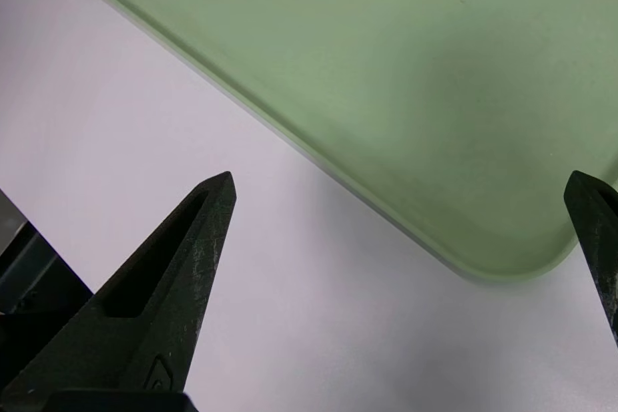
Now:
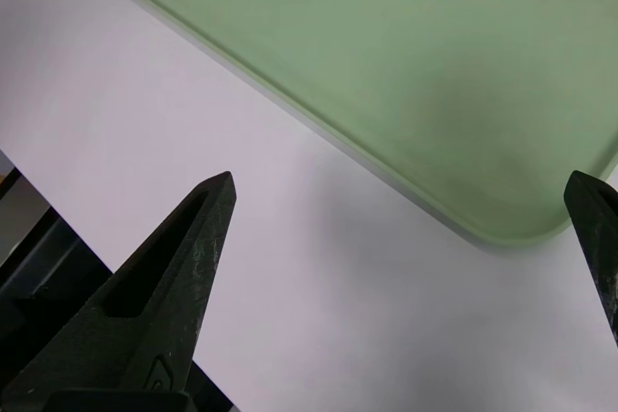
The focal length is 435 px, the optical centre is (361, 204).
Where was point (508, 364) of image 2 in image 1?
[497, 405]
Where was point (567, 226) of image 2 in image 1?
[563, 263]
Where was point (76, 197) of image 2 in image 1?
[55, 215]
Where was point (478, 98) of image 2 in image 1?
[472, 120]
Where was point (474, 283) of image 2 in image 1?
[464, 318]
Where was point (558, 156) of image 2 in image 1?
[556, 186]
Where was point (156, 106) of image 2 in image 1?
[136, 119]
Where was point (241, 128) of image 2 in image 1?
[224, 145]
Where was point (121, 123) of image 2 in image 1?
[100, 137]
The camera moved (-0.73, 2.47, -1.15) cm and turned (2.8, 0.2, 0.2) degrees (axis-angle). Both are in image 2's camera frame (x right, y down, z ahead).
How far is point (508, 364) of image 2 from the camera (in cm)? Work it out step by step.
In image 1: (497, 405)
Lens distortion: small
Without the rotation = (497, 405) rotated by (-2.8, -0.2, -0.2) degrees = (499, 431)
Disparity in y = 431 - 364 = 67 px
Pixels from centre = 431 - 204 = 227 px
Depth = (focal length · move down - pixels from centre · move ahead) / disparity = (435 · 2.47 - 227 · (-1.15)) / 67 = (1074.45 - (-261.05)) / 67 = 1335.5 / 67 = 19.9 cm
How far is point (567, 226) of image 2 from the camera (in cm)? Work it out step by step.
In image 1: (563, 263)
Lens distortion: small
Without the rotation = (563, 263) rotated by (-2.8, -0.2, -0.2) degrees = (563, 284)
Disparity in y = 284 - 226 = 58 px
Pixels from centre = 284 - 204 = 80 px
Depth = (focal length · move down - pixels from centre · move ahead) / disparity = (435 · 2.47 - 80 · (-1.15)) / 58 = (1074.45 - (-92)) / 58 = 1166.45 / 58 = 20.1 cm
